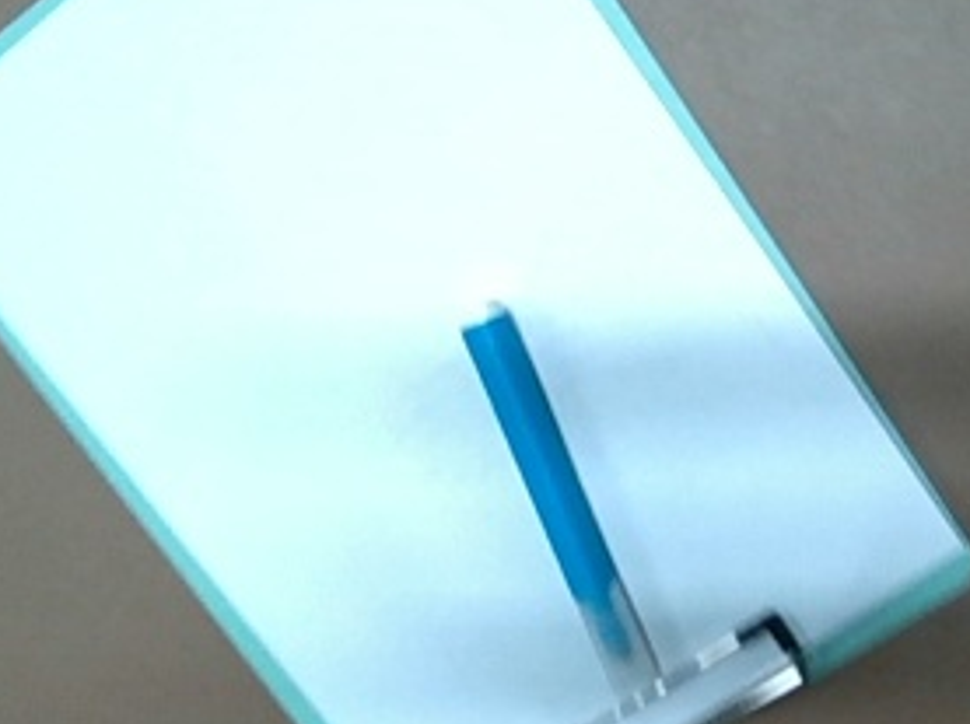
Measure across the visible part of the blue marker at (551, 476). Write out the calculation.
Physical size ≈ 13.3 cm
Edges: (485, 319), (642, 694)
Size in pixels = √((642 - 485)² + (694 - 319)²) = 407 px
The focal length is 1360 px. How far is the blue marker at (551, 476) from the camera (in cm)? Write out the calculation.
Depth = focal length × physical size / size in pixels = 1360 × 13.3 / 407 = 44.4 cm
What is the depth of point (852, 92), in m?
0.40
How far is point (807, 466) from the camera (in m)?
0.43
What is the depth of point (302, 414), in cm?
43.6
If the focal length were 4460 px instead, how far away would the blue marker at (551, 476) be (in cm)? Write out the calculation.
Depth = focal length × physical size / size in pixels = 4460 × 13.3 / 407 = 145.7 cm
